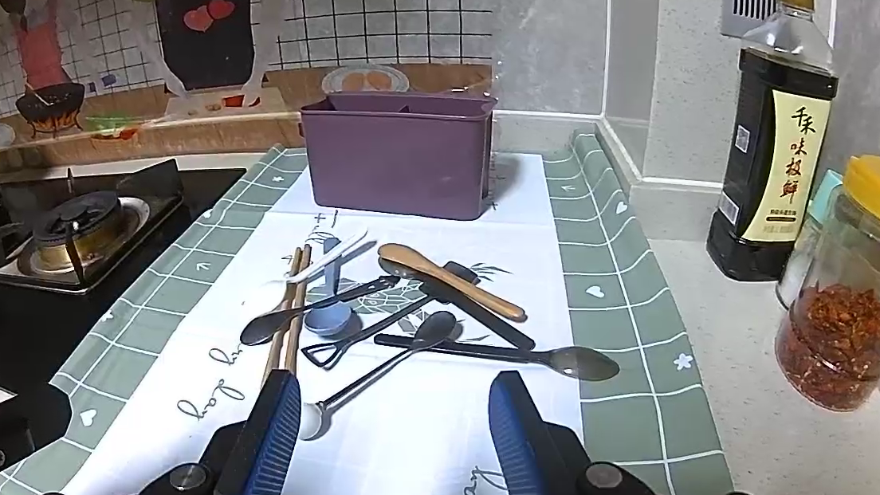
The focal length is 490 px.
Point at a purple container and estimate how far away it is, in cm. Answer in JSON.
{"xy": [380, 152], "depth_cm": 46.8}
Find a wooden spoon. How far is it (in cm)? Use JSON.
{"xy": [402, 257], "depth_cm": 41.7}
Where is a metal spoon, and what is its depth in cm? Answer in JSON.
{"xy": [438, 328], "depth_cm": 33.7}
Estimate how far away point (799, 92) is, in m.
0.265
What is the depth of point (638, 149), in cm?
43.3
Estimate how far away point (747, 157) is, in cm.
32.5
